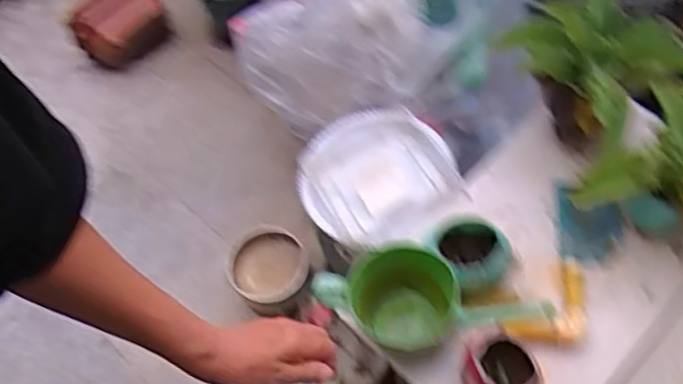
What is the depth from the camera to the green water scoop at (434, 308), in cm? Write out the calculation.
Opposite edges: (376, 342), (546, 301)
Actual span across the line of sight ≈ 24.0 cm
Apparent span = √((546 − 376)² + (342 − 301)²) = 175 px
Focal length ≈ 650 px
Depth = focal length × actual span / apparent span = 650 × 24.0 / 175 = 89.1 cm
